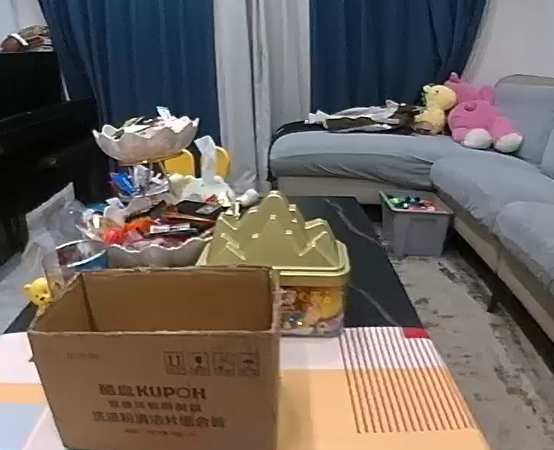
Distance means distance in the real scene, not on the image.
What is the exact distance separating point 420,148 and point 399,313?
160.4 centimetres

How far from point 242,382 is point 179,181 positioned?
86.2cm

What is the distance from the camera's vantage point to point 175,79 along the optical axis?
275.6 cm

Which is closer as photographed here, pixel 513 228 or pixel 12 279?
pixel 513 228

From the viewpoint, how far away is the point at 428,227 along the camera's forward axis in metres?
1.906

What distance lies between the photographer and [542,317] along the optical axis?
1.142m

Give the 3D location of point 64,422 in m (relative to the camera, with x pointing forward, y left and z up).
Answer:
(0.409, 0.221, -0.194)

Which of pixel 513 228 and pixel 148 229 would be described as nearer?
pixel 148 229

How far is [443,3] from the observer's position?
8.543 ft

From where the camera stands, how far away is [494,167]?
5.991 feet

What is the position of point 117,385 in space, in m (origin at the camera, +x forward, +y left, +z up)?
(0.389, 0.148, -0.143)

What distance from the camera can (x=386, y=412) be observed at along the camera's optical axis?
1.608 feet

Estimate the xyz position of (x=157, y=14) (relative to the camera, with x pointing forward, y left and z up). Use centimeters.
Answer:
(263.1, 69.9, 136.0)

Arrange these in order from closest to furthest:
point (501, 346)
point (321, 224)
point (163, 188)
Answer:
point (321, 224) → point (163, 188) → point (501, 346)

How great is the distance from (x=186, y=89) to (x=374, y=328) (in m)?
2.441

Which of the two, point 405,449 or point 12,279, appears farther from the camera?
point 12,279

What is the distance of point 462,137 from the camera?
7.726ft

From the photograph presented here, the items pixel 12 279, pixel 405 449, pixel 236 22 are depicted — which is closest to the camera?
pixel 405 449

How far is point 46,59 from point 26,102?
37.3 centimetres

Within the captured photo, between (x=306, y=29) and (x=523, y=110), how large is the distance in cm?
135.7

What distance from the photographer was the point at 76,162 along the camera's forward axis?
2362 mm

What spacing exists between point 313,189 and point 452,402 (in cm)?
173.5

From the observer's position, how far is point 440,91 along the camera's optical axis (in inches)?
103.29
